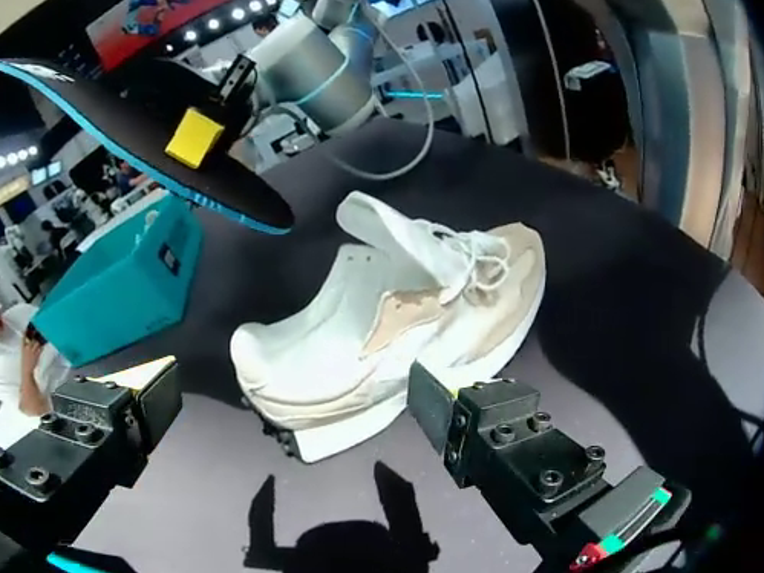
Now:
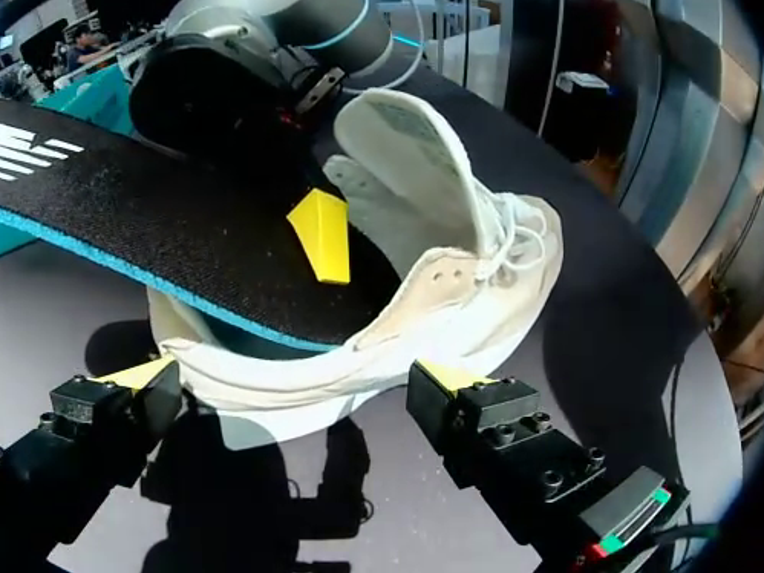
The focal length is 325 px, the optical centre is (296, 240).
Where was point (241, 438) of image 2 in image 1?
[315, 453]
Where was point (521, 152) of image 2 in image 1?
[521, 181]
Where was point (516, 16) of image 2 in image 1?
[506, 35]
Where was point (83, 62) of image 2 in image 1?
[134, 184]
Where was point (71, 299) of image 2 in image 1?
hidden
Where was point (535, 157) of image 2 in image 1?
[533, 180]
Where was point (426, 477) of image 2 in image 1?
hidden
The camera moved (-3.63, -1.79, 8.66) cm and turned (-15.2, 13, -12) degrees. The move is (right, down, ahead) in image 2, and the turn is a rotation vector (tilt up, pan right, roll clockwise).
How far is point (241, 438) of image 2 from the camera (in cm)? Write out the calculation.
Same point in image 1: (315, 453)
Lens distortion: too large to triangulate
Depth: about 17.4 cm
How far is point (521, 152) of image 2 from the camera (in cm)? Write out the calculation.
Same point in image 1: (521, 181)
Lens distortion: too large to triangulate
Depth: about 34.3 cm
